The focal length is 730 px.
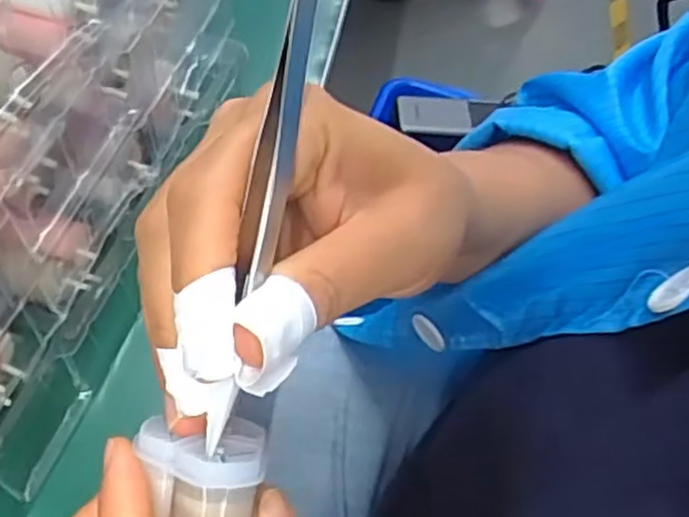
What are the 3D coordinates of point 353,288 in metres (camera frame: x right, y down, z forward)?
(0.002, 0.008, 0.185)

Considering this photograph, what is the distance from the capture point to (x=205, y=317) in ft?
0.552

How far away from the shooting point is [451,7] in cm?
161.8

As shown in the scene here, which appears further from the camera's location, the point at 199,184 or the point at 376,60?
the point at 376,60

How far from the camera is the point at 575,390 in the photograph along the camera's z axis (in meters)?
0.236

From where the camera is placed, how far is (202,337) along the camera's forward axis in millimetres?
168

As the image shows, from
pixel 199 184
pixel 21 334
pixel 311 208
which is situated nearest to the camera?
pixel 199 184

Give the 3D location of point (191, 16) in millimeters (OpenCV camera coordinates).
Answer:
(-69, -108, 318)

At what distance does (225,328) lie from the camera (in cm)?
16.9

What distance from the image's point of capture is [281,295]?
0.175 metres

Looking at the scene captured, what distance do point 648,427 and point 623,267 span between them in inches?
2.09

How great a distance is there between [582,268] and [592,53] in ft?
5.291

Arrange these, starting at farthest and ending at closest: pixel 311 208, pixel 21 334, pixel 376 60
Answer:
pixel 376 60 > pixel 21 334 > pixel 311 208

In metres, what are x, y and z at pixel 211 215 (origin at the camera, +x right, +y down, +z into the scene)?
(-0.031, -0.010, 0.166)

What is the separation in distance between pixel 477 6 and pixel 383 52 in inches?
9.16

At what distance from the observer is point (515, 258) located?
10.73 inches

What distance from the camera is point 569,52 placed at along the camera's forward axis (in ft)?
5.665

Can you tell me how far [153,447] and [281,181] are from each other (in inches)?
2.95

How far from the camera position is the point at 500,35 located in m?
1.673

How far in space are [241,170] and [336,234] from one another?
35mm

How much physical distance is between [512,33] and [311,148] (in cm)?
160.6

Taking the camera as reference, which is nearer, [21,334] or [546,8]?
[21,334]

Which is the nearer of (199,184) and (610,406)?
(199,184)
